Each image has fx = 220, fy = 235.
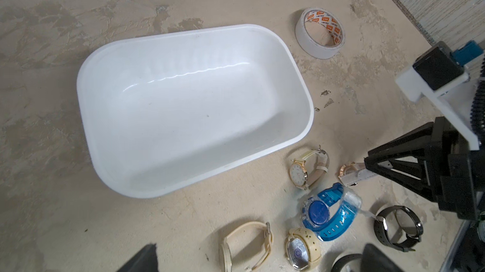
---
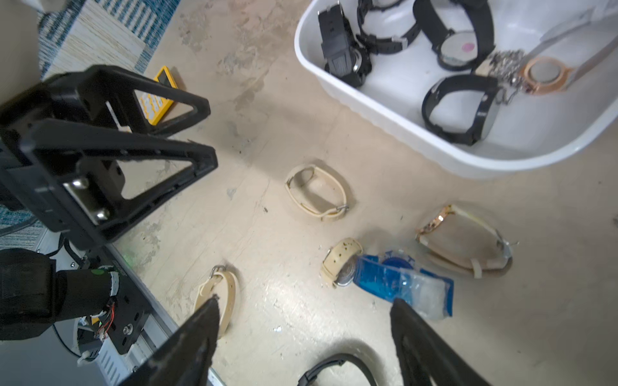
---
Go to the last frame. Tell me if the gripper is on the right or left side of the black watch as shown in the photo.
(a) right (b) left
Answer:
b
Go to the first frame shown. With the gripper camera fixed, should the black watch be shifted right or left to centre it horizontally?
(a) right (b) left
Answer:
b
